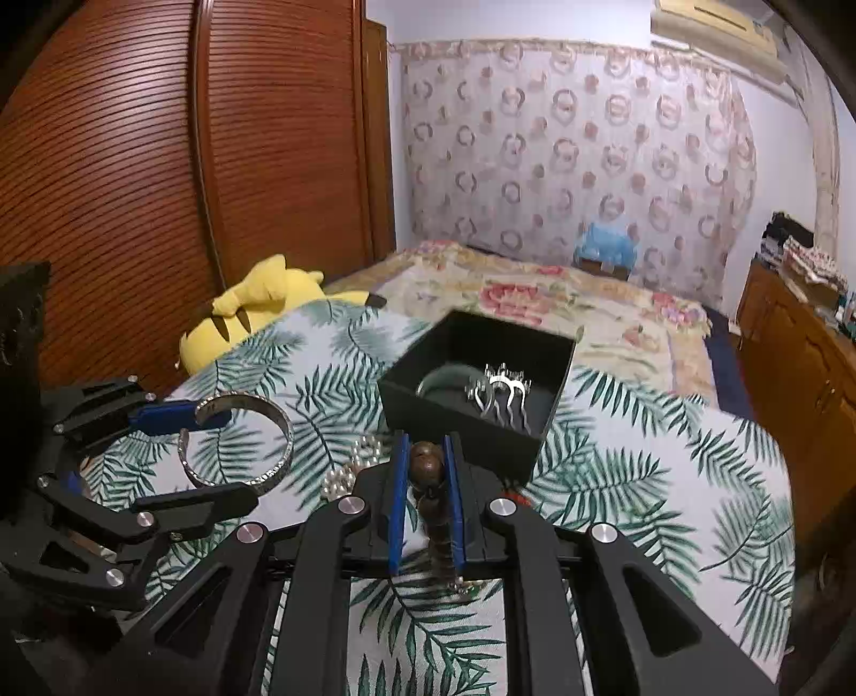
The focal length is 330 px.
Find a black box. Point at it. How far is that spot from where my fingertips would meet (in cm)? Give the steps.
Where the fingertips would meet: pixel (429, 452), depth ≈ 12.9 cm
Black box: pixel (474, 339), depth ≈ 32.6 cm
Ahead = object depth - fingertip depth = 32.6 - 12.9 = 19.7 cm
Right of the fingertips ≈ 4.7 cm
Down from the fingertips ≈ -5.8 cm
Total distance = sqrt(ahead^2 + right^2 + down^2) = sqrt(19.7^2 + 4.7^2 + (-5.8)^2) = 21.1 cm
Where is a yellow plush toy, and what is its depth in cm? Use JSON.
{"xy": [272, 288], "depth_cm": 67.8}
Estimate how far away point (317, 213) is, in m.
1.092
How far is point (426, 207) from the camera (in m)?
2.169
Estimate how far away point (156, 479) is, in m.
0.224
